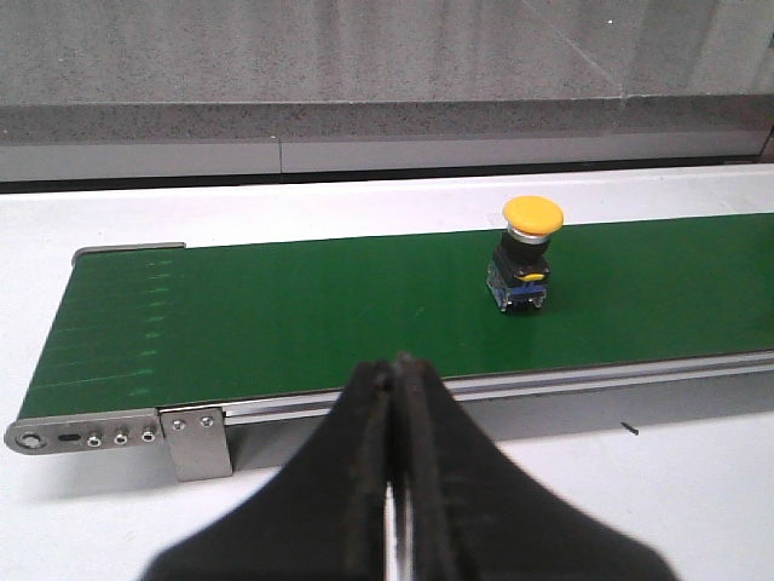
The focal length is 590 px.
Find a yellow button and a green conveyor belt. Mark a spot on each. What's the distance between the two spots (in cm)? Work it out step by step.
Yellow button: at (533, 214), depth: about 37.5 cm
Green conveyor belt: at (160, 327), depth: about 38.3 cm
Offset across the image: about 24.9 cm
Depth offset = 38.3 - 37.5 = 0.8 cm
Total distance = sqrt(offset across the image^2 + depth offset^2) = sqrt(24.9^2 + 0.8^2) = 24.9 cm
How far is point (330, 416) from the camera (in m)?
0.094
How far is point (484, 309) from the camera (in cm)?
41.1
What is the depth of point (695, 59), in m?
0.734
